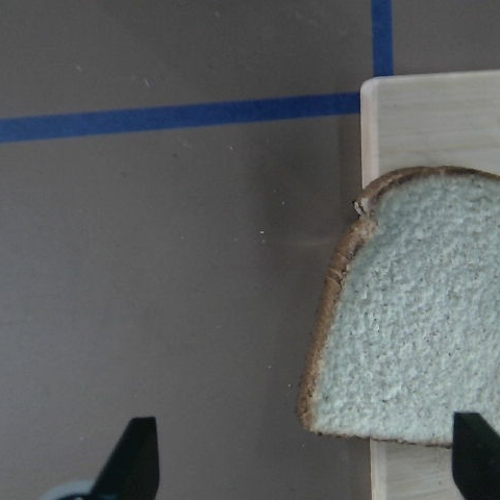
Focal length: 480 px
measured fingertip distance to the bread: 10.3 cm
